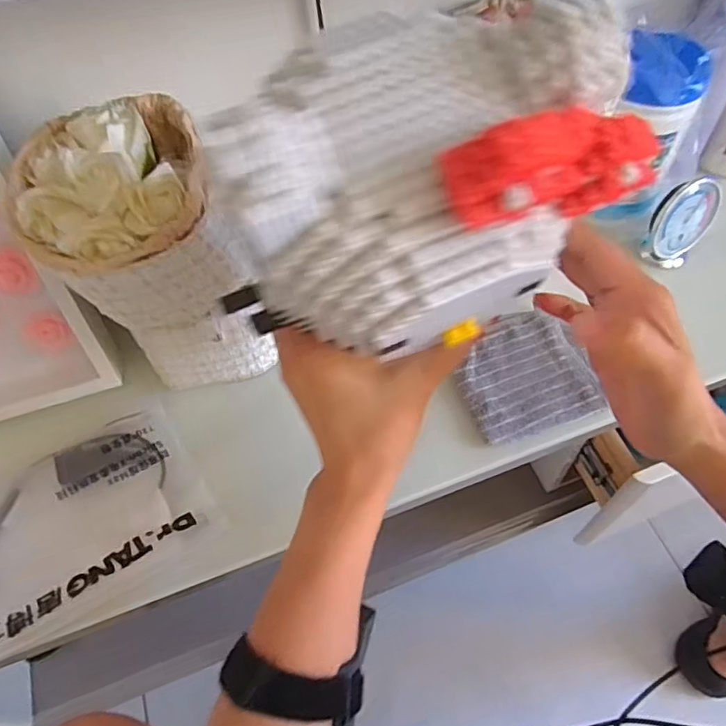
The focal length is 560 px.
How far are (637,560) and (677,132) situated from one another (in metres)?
0.571

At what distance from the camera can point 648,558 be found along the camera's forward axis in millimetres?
745

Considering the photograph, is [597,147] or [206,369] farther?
[206,369]

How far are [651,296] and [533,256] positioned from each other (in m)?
0.079

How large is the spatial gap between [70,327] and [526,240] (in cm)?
40.3

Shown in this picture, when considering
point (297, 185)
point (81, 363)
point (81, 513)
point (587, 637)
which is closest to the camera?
point (297, 185)

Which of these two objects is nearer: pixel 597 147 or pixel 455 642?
pixel 597 147

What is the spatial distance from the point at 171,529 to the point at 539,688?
68.8 centimetres

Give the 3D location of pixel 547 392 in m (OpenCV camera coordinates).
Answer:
(0.171, 0.028, 0.492)

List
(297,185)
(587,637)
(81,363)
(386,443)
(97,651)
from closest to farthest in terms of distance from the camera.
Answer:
(297,185), (386,443), (81,363), (97,651), (587,637)

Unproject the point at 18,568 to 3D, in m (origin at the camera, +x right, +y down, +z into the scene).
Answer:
(-0.250, 0.153, 0.433)

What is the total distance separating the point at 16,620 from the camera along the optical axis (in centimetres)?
41.2

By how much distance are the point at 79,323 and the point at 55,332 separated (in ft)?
0.092

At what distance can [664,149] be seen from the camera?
537 millimetres

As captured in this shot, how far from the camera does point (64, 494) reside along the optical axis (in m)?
0.459

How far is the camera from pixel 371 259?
20.8 cm

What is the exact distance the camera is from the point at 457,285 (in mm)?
215

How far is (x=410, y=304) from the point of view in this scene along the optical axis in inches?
8.48

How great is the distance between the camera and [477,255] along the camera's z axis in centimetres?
21.1

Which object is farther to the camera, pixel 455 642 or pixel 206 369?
pixel 455 642

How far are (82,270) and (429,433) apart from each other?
0.276 meters

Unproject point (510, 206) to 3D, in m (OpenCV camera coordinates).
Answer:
(0.051, -0.052, 0.185)

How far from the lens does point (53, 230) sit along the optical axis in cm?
37.7
